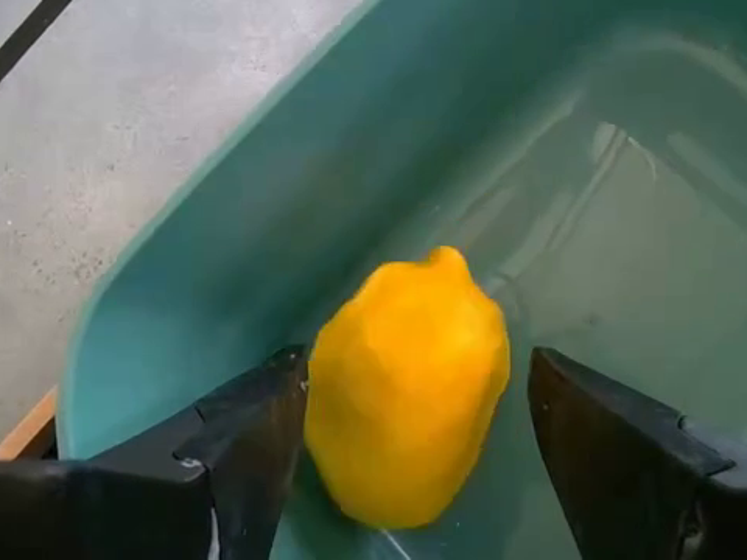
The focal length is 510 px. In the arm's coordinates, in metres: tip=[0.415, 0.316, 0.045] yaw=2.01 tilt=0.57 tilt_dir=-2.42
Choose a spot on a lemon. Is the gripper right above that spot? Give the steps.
Lemon: at (410, 388)
Going straight down, the gripper lands at: (417, 373)
Error right in the image ≈ -0.001 m
Error up in the image ≈ -0.003 m
Image right, in the arm's axes = (cos(yaw), sin(yaw)) = (cos(2.01), sin(2.01)) = (-0.425, 0.905)
Image up, in the arm's axes = (-sin(yaw), cos(yaw)) = (-0.905, -0.425)
Move = error right · image right + error up · image up = -0.001 · (-0.425, 0.905) + (-0.003) · (-0.905, -0.425) = (0.003, 0.000) m
Target = tip + move = (0.415, 0.316) + (0.003, 0.000) = (0.418, 0.316) m
Length of the move = √(0.003² + 0.000²) = 0.003 m
Lined up (within 0.02 m)? 0.003 < 0.02, so yes
